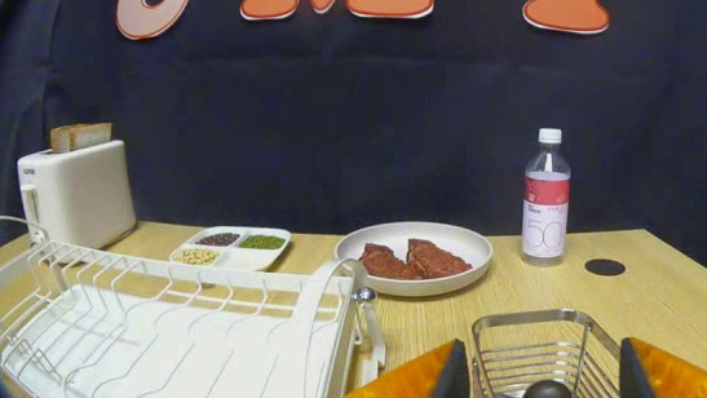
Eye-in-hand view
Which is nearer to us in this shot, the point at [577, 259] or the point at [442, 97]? point at [577, 259]
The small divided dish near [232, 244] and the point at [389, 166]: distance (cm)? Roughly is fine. 29
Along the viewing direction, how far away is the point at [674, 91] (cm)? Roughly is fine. 55
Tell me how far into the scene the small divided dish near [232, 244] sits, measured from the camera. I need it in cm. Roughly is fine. 57
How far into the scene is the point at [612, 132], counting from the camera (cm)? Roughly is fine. 60
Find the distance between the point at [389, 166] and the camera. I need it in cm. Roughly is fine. 69
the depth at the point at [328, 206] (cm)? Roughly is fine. 73
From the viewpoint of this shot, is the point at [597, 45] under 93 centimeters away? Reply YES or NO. YES
